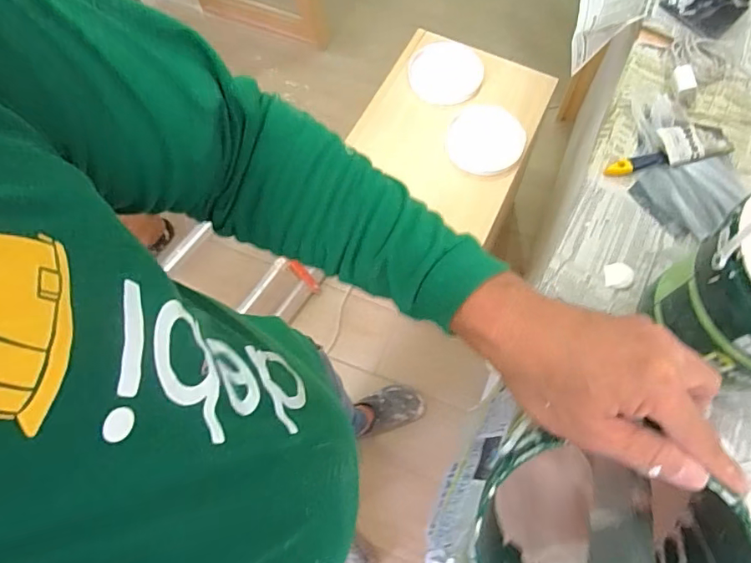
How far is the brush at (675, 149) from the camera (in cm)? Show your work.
Edge pixels: (603, 171), (728, 140)
Actual size across the view ~ 18.6 cm
Apparent size = sqrt((728 - 603)**2 + (171 - 140)**2) = 129 px
Focal length ~ 480 px
Distance = focal length * actual size / apparent size = 480 * 18.6 / 129 = 69.2 cm
